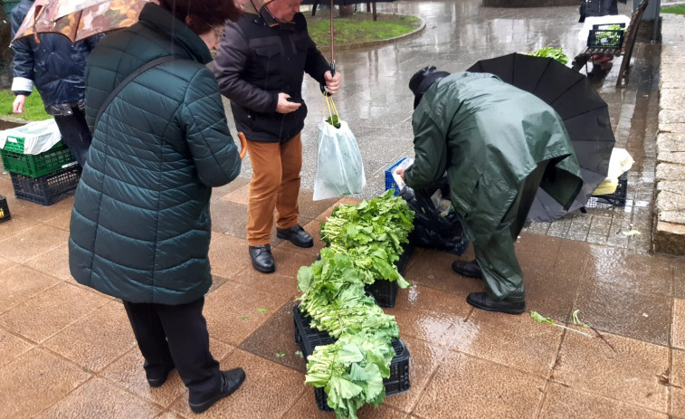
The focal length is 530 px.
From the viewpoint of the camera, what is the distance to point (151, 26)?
7.09 feet

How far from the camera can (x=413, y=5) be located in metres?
23.9

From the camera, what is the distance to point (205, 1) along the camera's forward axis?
213 centimetres

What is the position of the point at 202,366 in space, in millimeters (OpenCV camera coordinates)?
(-695, 780, 2631)

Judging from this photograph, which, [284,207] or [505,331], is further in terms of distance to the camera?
[284,207]

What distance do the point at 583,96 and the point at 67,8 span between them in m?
3.19

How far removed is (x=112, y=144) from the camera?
7.14ft

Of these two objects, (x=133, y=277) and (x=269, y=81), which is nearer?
(x=133, y=277)

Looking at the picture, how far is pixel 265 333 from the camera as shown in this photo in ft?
10.9

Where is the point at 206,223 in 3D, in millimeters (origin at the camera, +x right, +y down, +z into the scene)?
(-625, 67, 2443)

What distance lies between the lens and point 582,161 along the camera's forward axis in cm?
392

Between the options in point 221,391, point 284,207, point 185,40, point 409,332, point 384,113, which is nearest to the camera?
point 185,40

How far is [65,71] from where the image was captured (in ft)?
16.2

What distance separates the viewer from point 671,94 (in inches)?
257

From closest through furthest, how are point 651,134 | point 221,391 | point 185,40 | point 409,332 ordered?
point 185,40, point 221,391, point 409,332, point 651,134

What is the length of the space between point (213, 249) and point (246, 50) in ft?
5.66

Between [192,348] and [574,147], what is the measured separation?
117 inches

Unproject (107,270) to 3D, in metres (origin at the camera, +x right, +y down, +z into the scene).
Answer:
(-1.03, 0.26, 2.31)

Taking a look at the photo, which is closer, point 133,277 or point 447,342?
point 133,277

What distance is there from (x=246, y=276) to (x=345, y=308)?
4.35 feet

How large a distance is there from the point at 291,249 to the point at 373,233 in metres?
1.08

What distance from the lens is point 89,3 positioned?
7.30 feet

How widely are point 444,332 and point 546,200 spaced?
1.21 metres
